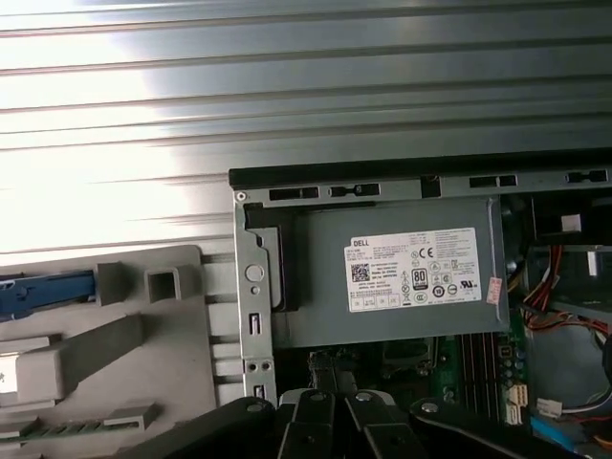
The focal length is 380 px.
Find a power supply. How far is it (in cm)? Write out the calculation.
Location: (402, 277)
Edges: (294, 278), (502, 262)
Apparent size = √((502 - 294)² + (278 - 262)²) = 209 px
True size ≈ 12.1 cm
Depth = focal length × true size / apparent size = 380 × 12.1 / 209 = 22.0 cm
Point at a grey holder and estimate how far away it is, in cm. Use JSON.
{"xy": [125, 334], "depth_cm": 32.7}
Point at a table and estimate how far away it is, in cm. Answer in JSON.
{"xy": [286, 95], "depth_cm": 37.8}
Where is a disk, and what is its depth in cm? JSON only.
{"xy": [43, 291], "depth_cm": 26.2}
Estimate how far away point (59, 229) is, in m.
0.369
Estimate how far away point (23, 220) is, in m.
0.368
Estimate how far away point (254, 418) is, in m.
0.101
